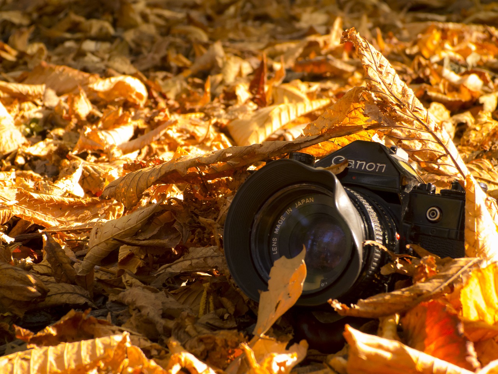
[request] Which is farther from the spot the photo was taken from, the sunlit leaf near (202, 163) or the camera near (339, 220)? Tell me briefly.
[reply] Probably the sunlit leaf.
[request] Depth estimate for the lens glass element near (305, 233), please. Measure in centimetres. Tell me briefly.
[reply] Depth: 39.5 cm.
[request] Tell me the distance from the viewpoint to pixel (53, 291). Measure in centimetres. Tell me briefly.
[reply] Looks like 41.7 cm.
